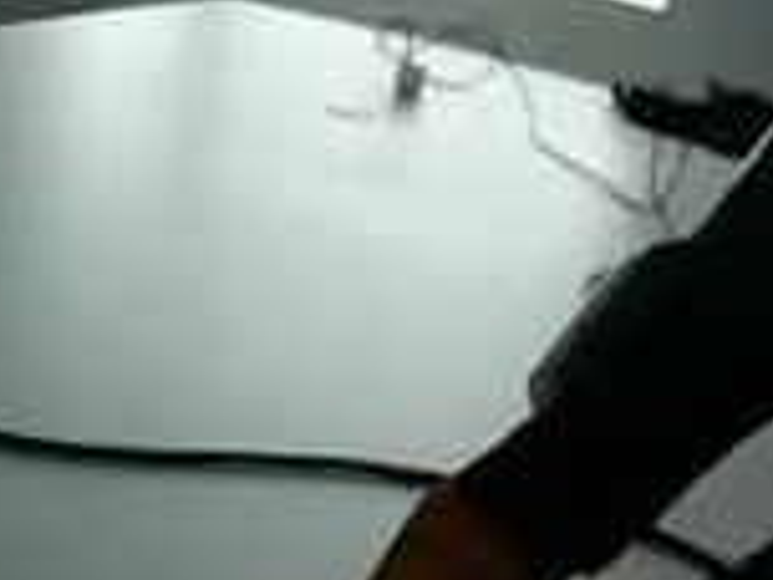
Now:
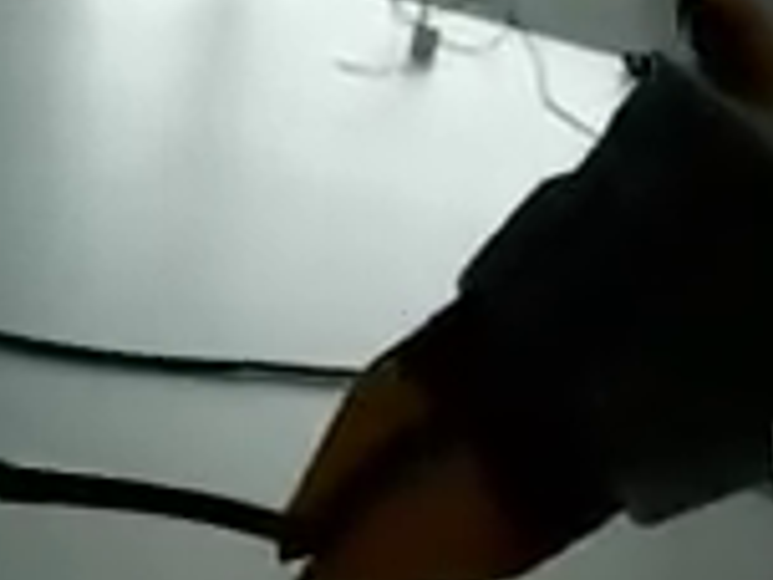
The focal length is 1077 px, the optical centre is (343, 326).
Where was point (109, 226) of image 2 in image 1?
[94, 297]
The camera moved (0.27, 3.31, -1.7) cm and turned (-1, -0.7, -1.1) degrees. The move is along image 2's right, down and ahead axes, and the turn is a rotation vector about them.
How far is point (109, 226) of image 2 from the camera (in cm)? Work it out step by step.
In image 1: (94, 297)
Lens distortion: small
Without the rotation = (94, 297) rotated by (1, 0.7, 1.1) degrees = (108, 274)
Disparity in y = 274 - 226 = 48 px
Pixels from centre = 274 - 326 = -52 px
Depth = (focal length · move down - pixels from centre · move ahead) / disparity = (1077 · 3.31 - (-52) · (-1.7)) / 48 = (3564.87 - 88.4) / 48 = 3476.47 / 48 = 72.4 cm
